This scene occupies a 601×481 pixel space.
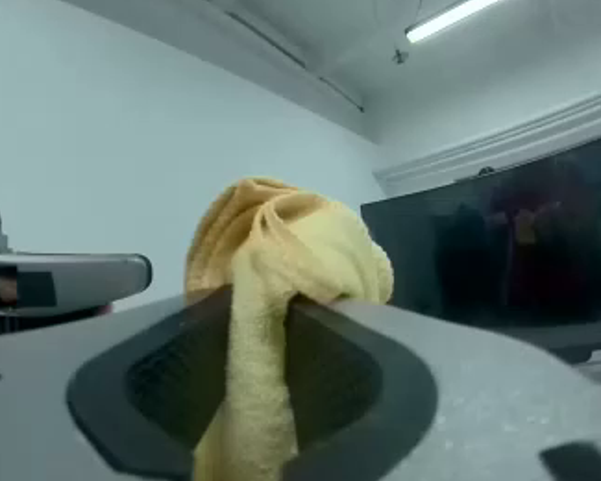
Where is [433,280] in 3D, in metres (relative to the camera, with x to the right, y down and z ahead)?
(0.322, 0.107, 0.687)

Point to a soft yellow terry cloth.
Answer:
[282, 232]

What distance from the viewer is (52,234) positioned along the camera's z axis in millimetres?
1003

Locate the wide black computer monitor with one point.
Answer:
[522,239]

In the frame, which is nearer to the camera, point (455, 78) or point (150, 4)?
point (150, 4)

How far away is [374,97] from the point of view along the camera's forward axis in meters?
3.918

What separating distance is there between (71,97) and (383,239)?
159.9cm

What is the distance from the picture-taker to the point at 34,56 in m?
0.825

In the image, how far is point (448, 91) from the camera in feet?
10.435

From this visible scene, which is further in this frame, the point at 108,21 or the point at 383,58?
the point at 383,58

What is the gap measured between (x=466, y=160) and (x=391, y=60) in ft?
5.312

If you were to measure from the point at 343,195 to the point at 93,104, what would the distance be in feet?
8.009

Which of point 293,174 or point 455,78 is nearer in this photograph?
point 293,174

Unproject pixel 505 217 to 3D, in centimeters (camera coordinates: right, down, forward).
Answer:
(43.5, -2.3, 54.8)

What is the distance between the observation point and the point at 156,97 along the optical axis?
142.2cm

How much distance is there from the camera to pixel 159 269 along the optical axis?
142.1 centimetres

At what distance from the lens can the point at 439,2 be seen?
2166mm

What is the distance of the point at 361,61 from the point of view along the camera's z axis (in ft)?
10.364

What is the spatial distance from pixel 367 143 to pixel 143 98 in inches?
120.90
